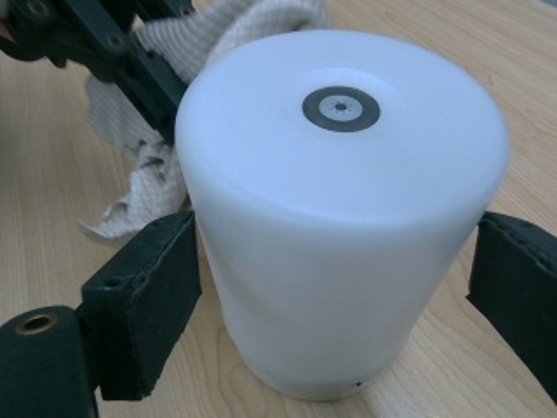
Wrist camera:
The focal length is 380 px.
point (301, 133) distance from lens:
90 mm.
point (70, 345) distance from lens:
57 mm.
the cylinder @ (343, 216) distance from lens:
75 mm.
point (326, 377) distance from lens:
136 mm.
